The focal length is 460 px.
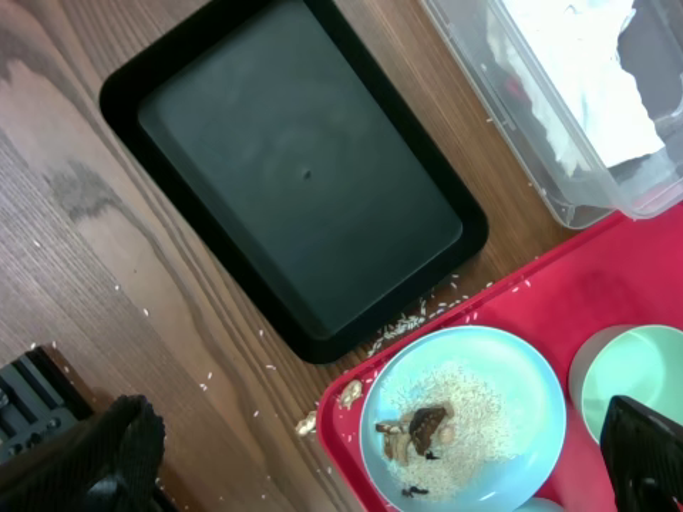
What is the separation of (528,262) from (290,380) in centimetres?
23.9

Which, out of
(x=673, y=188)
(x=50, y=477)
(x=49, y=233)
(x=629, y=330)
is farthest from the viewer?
(x=49, y=233)

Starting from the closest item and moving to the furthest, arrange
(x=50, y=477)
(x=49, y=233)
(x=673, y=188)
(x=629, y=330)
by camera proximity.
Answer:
(x=50, y=477) < (x=673, y=188) < (x=629, y=330) < (x=49, y=233)

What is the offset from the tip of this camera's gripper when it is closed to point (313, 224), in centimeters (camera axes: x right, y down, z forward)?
(-3.1, -6.2, 31.0)

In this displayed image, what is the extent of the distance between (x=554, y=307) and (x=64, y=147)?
0.45 metres

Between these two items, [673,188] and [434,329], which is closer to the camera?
[673,188]

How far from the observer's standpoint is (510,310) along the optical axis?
410 millimetres

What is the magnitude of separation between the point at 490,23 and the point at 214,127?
0.765ft

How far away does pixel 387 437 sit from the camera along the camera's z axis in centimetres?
41.3

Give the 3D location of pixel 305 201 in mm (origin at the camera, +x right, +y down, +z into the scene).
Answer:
(-30, -47, 403)

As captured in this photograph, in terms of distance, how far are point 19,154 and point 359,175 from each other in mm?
279

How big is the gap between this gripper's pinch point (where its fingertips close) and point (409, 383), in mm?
330

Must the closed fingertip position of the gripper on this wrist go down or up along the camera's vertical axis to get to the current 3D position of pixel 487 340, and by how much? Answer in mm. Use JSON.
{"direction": "down", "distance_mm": 42}

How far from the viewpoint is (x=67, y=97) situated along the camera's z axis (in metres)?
0.40

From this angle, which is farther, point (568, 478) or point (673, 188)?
point (568, 478)

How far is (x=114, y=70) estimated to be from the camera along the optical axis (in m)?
0.39

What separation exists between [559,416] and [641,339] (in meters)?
0.10

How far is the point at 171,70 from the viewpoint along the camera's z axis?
15.50 inches

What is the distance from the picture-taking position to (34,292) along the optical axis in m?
0.41

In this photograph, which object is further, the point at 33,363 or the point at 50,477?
the point at 33,363

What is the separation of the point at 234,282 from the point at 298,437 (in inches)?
5.98

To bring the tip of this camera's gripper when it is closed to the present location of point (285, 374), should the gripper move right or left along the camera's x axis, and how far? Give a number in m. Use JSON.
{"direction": "left", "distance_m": 0.057}

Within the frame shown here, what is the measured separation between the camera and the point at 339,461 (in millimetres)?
416

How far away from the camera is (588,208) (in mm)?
397

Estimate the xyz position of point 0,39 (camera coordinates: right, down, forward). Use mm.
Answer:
(-270, -173, 391)

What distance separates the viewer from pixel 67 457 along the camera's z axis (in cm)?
7.3

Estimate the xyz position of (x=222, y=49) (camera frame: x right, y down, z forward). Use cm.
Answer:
(-9.8, -17.2, 39.2)
